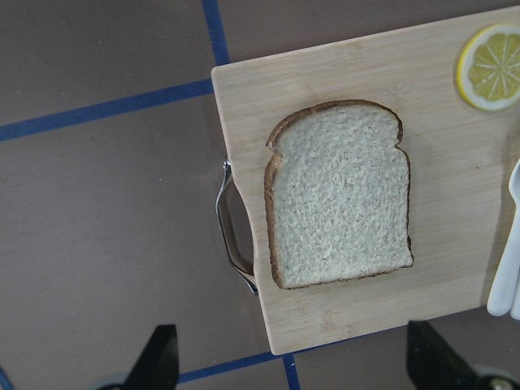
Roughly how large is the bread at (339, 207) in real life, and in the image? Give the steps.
Actual span ~ 13.4 cm
Edges: (329, 101), (346, 279)
Span in the image = sqrt((346 - 329)**2 + (279 - 101)**2) = 179 px
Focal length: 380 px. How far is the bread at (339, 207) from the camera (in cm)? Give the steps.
Distance from the camera = focal length * actual span / span in the image = 380 * 13.4 / 179 = 28.4 cm
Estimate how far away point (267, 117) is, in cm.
26.0
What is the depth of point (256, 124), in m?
0.260
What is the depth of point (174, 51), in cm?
25.2
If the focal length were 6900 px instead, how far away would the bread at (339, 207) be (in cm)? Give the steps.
Distance from the camera = focal length * actual span / span in the image = 6900 * 13.4 / 179 = 516.5 cm
